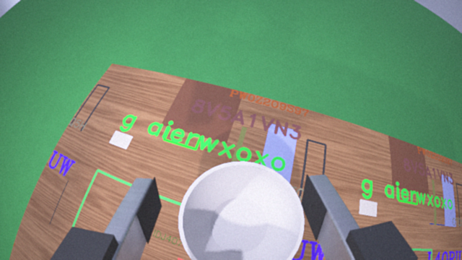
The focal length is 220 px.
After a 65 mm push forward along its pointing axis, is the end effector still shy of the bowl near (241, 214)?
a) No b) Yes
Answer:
a) No
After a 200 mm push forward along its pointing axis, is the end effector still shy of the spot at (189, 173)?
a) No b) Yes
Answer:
a) No
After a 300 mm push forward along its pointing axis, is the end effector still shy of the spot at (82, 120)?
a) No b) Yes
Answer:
a) No
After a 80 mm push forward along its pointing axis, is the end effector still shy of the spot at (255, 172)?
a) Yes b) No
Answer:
b) No
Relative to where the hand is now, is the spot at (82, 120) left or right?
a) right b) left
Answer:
b) left
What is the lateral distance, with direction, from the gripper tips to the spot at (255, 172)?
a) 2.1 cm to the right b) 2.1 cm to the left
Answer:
a) 2.1 cm to the right
